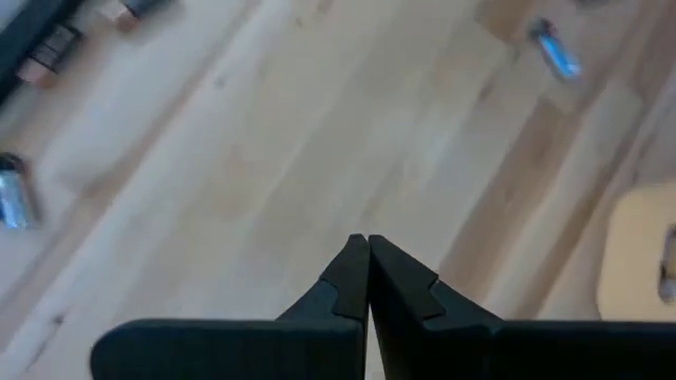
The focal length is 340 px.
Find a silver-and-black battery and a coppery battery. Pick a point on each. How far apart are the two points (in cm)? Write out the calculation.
Silver-and-black battery: at (17, 207), depth ≈ 22.7 cm
Coppery battery: at (40, 68), depth ≈ 23.0 cm
Difference across the image ≈ 9.6 cm
Depth difference = 23.0 - 22.7 = 0.3 cm
Total distance = √(difference across the image² + depth difference²) = √(9.6² + 0.3²) = 9.6 cm
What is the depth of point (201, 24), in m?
0.250
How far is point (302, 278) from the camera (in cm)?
24.7
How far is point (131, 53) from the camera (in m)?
0.244
